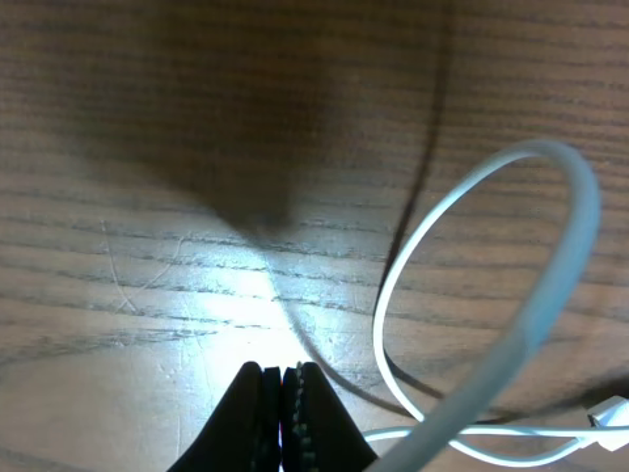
<question>Work out how far the surface at 198,39 is from the surface at 380,135. Tell me briefly.</question>
<answer>roughly 5.2 cm</answer>
<question>distance from camera to the surface at 320,89? Tell me briefly.</question>
<answer>About 10.8 cm.</answer>
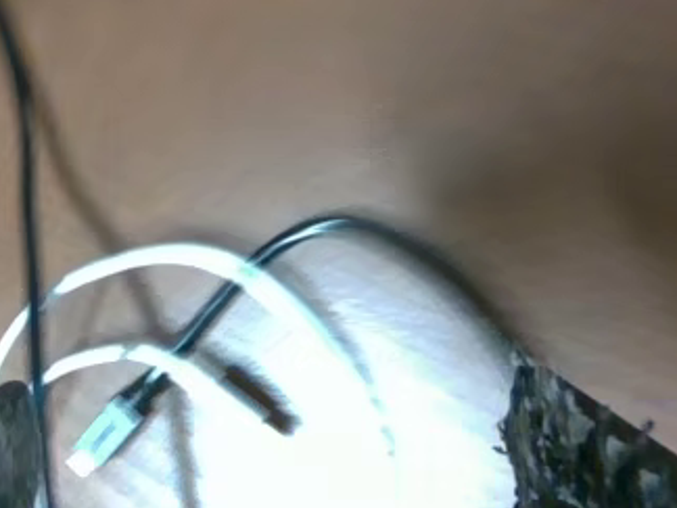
<question>Work out how far the surface at 176,222 is from the surface at 235,38. Tell me briefly.</question>
<answer>roughly 5.1 cm</answer>
<question>distance from camera to the surface at 272,389? Tell me briefly.</question>
<answer>About 17.2 cm.</answer>
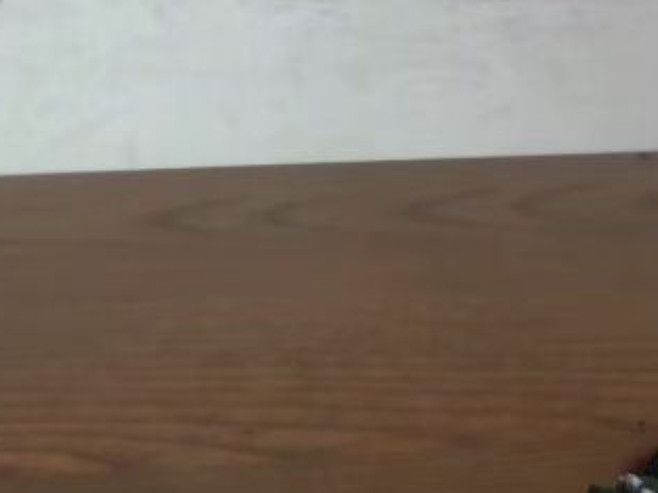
<question>Work out how far the surface at 298,342 is from the surface at 13,397. Tell me briefly.</question>
<answer>roughly 15.6 cm</answer>
<question>distance from camera to the surface at 627,41? Tell me briefly.</question>
<answer>About 60.1 cm.</answer>
